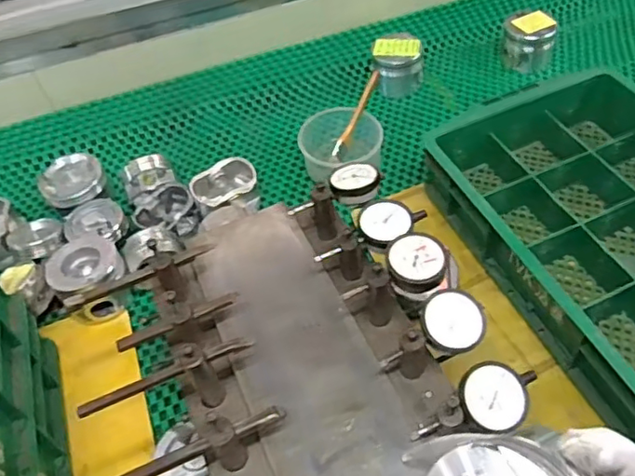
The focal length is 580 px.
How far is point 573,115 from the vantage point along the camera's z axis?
0.873 m

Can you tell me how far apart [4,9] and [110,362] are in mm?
523

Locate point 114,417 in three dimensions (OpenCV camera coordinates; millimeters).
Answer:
(-232, 202, 686)

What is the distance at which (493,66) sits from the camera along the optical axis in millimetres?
1034

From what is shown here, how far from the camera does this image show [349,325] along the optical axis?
56.1 cm

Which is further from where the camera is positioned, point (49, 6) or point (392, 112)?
point (392, 112)

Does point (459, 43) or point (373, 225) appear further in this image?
point (459, 43)

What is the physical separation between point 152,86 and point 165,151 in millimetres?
112

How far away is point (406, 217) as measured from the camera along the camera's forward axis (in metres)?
0.572

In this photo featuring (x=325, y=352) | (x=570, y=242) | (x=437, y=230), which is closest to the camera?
(x=325, y=352)

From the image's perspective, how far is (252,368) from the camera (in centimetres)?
54.8

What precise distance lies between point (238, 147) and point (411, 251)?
1.679 feet

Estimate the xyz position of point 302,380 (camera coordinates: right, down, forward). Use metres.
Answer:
(-0.013, 0.125, 0.533)

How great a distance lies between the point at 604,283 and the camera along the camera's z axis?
2.330 feet

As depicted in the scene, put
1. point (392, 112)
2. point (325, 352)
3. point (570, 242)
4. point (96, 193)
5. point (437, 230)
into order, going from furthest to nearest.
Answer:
point (392, 112), point (96, 193), point (437, 230), point (570, 242), point (325, 352)

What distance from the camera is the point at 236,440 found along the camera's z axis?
48.5cm

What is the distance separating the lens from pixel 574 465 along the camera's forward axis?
0.272m

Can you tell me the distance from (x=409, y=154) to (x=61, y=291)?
53.5 cm

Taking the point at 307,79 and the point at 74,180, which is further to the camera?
the point at 307,79

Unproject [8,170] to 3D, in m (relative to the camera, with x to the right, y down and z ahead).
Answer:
(-0.504, -0.112, 0.947)

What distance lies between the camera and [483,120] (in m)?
0.791

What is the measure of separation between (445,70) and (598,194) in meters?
0.372

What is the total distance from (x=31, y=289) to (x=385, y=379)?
483mm
